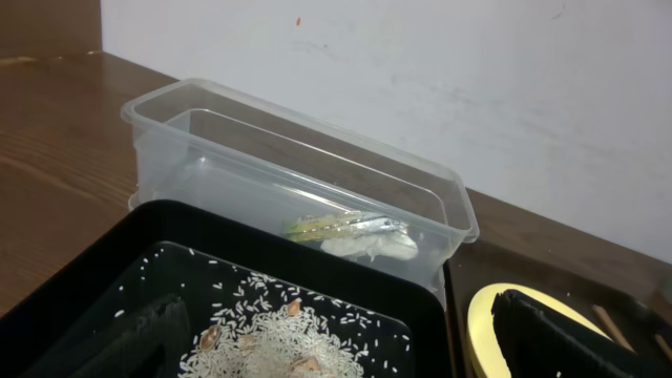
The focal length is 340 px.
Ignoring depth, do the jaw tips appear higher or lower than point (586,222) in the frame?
lower

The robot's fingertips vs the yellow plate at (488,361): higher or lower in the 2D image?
higher

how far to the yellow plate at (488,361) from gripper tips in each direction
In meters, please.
0.133 right, 0.195 down, 0.131 forward

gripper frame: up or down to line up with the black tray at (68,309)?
down

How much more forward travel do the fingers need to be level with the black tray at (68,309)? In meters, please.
0.087

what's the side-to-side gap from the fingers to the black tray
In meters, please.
0.170 left

